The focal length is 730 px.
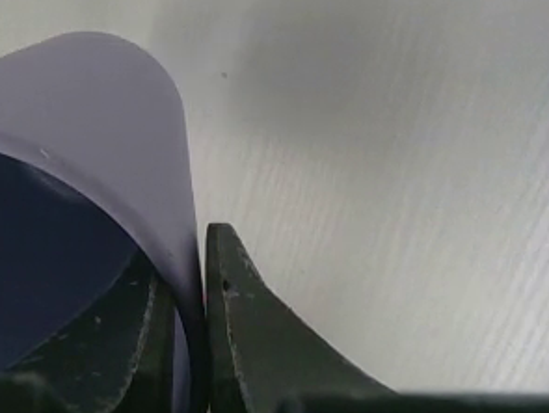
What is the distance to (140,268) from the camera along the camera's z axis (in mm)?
113

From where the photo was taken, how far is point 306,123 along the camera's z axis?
0.28m

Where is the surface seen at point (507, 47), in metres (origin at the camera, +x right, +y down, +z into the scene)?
(0.082, -0.057, 0.261)

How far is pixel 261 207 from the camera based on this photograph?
0.982 feet

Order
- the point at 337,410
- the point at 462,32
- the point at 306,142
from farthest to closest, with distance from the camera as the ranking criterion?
the point at 306,142, the point at 462,32, the point at 337,410

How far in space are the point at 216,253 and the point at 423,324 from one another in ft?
0.62

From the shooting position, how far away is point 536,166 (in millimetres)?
271

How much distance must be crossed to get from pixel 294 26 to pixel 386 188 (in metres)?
0.07

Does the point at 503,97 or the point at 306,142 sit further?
the point at 306,142

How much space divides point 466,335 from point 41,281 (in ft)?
0.57

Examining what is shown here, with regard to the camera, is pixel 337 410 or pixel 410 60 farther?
pixel 410 60

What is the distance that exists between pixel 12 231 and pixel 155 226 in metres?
0.10

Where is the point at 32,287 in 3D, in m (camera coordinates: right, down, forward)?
(-0.062, 0.021, 0.185)

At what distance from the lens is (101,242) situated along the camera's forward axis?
0.20 m

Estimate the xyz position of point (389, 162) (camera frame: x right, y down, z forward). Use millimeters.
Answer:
(43, -17, 282)

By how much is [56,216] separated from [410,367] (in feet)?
0.54

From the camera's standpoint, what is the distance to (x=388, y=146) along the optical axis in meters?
0.28

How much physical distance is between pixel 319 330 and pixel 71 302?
0.14 meters

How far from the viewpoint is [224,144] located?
0.29 meters

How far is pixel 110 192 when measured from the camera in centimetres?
10.5

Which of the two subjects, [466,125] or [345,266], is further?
[345,266]

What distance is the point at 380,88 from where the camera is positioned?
0.903 ft

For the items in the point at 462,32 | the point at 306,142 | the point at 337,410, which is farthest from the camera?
the point at 306,142
